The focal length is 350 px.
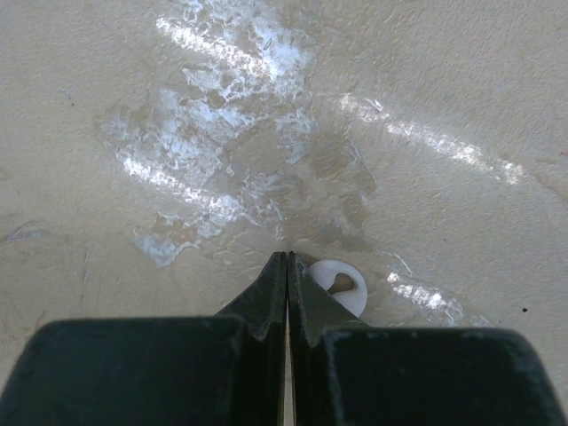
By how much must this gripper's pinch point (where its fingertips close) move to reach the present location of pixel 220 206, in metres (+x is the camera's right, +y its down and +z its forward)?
(-0.029, -0.023, 0.003)

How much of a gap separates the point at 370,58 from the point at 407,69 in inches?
0.58

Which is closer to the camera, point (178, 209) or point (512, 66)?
point (512, 66)

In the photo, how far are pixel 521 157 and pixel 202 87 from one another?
129 millimetres

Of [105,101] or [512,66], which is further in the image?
[105,101]

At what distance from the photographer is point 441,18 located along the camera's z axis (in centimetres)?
12.7

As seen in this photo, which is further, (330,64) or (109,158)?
(109,158)

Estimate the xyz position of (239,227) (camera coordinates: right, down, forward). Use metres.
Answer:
(-0.023, 0.004, 0.153)

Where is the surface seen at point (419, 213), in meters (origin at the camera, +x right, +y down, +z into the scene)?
(0.052, -0.002, 0.141)

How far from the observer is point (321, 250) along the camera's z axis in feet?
0.491

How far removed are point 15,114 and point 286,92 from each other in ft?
0.417

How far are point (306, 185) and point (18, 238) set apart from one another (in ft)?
0.481

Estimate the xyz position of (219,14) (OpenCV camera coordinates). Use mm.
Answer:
(-29, -81, 138)

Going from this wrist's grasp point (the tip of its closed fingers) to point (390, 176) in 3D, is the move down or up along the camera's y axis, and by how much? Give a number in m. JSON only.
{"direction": "up", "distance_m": 0.035}

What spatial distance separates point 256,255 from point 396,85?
0.090 metres

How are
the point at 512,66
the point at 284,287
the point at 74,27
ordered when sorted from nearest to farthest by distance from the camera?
the point at 284,287 → the point at 512,66 → the point at 74,27

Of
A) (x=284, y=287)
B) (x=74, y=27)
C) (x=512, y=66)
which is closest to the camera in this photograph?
(x=284, y=287)

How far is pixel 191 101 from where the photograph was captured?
5.76 inches

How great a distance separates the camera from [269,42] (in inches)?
5.40

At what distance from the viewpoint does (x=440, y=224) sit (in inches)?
5.52

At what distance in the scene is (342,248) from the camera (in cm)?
14.8

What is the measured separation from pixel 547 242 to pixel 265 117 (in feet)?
0.401

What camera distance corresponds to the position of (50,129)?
0.158 meters

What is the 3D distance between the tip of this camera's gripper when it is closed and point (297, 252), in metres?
0.006

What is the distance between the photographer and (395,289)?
0.486ft

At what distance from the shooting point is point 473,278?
0.142 metres

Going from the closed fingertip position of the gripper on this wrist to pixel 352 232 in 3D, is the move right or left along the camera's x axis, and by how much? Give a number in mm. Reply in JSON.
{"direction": "right", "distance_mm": 27}
